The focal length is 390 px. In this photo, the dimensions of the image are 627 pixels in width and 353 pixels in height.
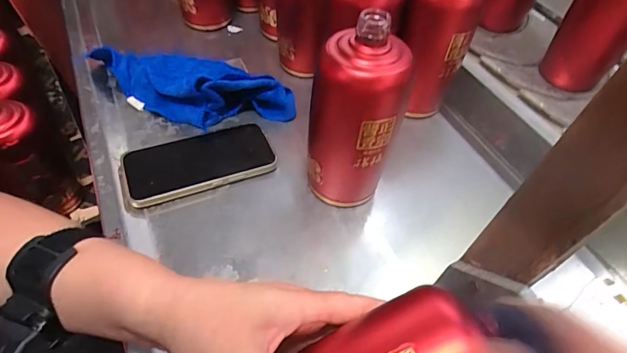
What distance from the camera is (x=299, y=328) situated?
23.0cm

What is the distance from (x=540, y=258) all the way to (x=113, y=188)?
37.8 cm

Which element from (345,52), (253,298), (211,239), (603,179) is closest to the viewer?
(603,179)

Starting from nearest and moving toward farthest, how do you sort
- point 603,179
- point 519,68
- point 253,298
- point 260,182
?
1. point 603,179
2. point 253,298
3. point 260,182
4. point 519,68

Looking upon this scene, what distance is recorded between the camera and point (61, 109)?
69.7 cm

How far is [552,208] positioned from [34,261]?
30.8 centimetres

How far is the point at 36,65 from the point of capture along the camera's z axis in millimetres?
723

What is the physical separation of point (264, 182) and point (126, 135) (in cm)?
17.1

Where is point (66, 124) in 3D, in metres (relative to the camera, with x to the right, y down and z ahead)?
(-0.417, -0.087, 0.661)

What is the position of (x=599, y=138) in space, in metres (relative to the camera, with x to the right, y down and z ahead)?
(0.124, -0.016, 0.170)

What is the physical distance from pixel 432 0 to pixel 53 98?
2.160 feet

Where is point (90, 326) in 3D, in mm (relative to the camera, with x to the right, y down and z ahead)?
(-146, 98, 256)

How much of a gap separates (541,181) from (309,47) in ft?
1.18

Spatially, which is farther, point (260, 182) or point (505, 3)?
point (505, 3)

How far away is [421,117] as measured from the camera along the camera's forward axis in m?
0.52

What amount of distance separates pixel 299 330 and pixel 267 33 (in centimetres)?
47.5

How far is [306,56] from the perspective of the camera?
511 millimetres

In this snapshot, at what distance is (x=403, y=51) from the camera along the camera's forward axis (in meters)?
0.32

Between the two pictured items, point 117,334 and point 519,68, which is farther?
point 519,68

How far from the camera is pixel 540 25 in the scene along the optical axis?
631 mm

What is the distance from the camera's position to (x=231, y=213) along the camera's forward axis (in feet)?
1.32

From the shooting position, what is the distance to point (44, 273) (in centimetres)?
24.8

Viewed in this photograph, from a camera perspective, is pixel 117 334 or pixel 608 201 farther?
pixel 117 334
